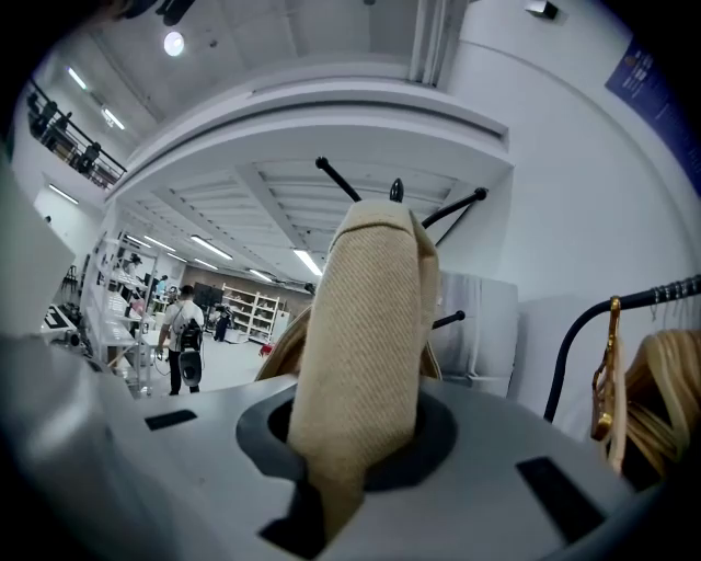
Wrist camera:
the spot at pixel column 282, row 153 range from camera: 0.887 m
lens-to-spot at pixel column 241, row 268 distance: 4.248 m
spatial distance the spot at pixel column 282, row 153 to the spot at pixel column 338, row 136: 0.421 m
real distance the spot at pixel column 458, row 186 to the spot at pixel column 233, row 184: 2.342 m
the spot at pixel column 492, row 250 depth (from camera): 0.765 m
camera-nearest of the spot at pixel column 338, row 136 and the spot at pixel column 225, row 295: the spot at pixel column 338, row 136
